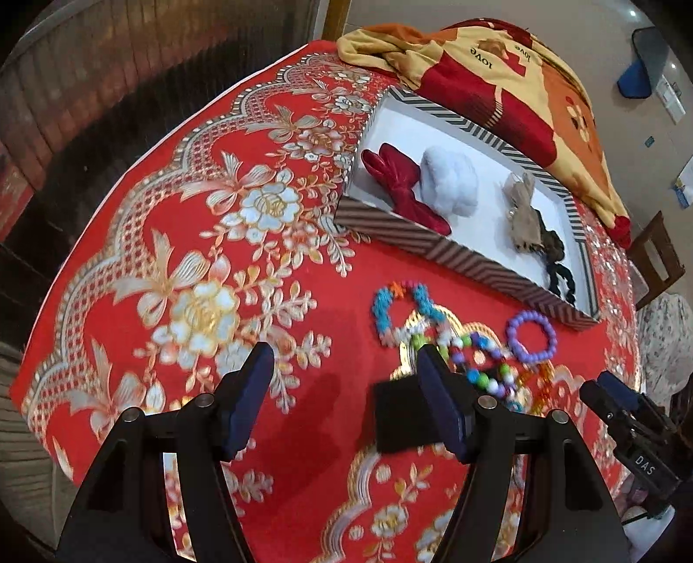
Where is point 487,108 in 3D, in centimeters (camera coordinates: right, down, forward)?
(22.7, -27.8, 32.4)

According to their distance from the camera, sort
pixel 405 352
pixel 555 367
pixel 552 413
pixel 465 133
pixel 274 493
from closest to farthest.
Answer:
pixel 552 413 → pixel 274 493 → pixel 405 352 → pixel 555 367 → pixel 465 133

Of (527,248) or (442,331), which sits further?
(527,248)

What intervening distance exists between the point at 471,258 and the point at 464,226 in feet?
0.215

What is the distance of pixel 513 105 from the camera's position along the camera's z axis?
1.097 ft

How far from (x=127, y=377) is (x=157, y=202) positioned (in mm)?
148

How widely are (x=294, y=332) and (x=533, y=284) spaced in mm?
201

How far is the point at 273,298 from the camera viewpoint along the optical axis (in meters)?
0.180

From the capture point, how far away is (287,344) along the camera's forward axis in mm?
170

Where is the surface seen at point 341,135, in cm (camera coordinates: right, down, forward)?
(-0.5, -15.9, 26.4)

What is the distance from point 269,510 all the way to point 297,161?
0.286 meters

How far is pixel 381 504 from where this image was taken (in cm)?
13.8

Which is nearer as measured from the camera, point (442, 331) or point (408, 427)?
point (408, 427)

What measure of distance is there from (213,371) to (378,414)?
10.9 centimetres

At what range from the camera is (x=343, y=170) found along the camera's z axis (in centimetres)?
24.1

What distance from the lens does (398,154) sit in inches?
9.26

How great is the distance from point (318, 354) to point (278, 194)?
0.439 feet

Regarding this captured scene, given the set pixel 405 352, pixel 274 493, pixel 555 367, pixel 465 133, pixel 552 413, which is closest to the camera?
pixel 552 413

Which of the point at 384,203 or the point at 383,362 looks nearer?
the point at 383,362

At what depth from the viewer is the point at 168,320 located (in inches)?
6.17

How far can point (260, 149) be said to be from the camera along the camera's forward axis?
0.763 feet

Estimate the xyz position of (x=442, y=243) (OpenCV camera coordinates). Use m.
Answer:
(0.071, -0.029, 0.191)

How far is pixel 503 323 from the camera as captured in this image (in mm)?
215
